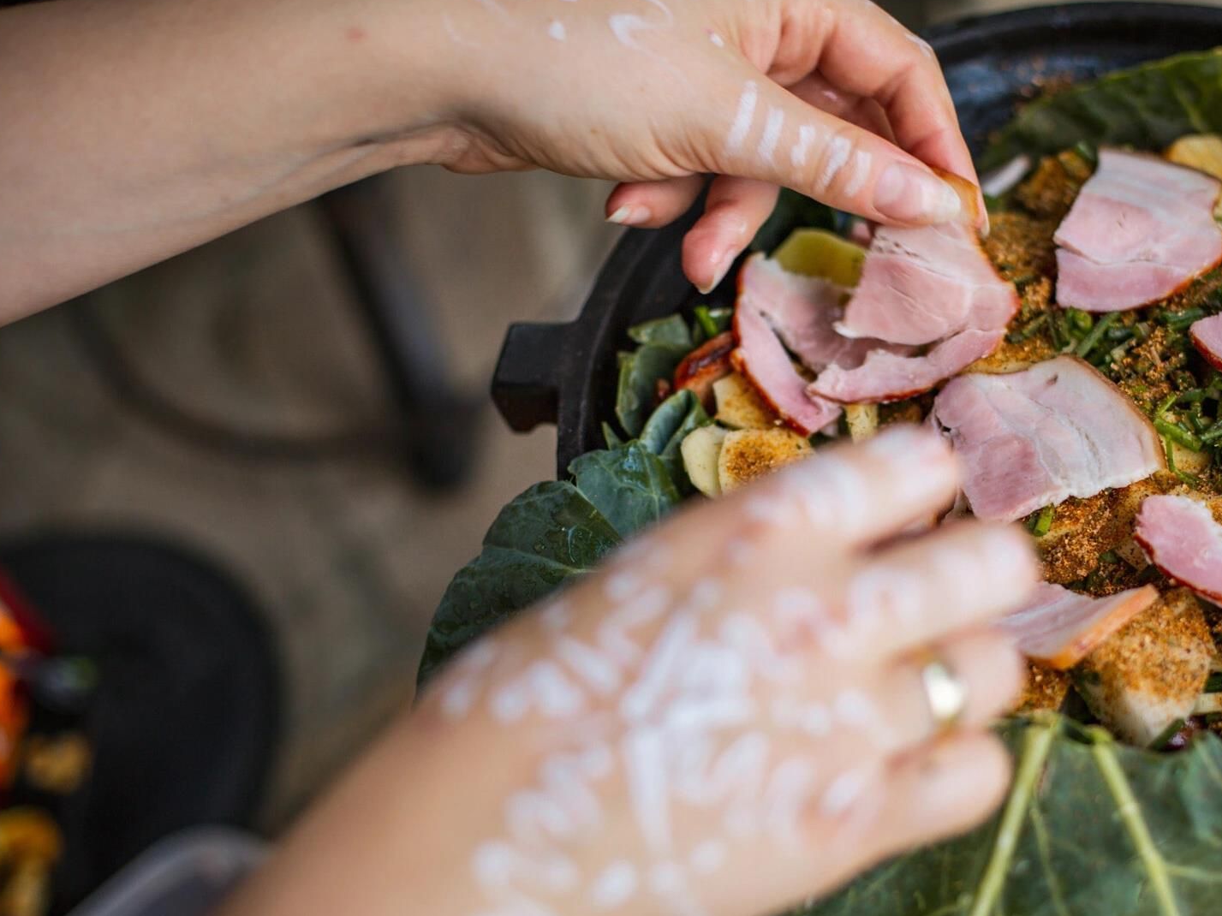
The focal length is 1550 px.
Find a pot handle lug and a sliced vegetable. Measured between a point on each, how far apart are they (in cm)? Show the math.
Pot handle lug: at (532, 374), depth ≈ 48.1 cm
Sliced vegetable: at (1148, 669), depth ≈ 40.9 cm
Difference across the image ≈ 19.5 cm
Depth difference = 48.1 - 40.9 = 7.2 cm
Distance = √(difference across the image² + depth difference²) = √(19.5² + 7.2²) = 20.8 cm
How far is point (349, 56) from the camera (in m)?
0.445
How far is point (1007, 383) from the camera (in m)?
0.465
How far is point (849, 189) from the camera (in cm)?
44.6
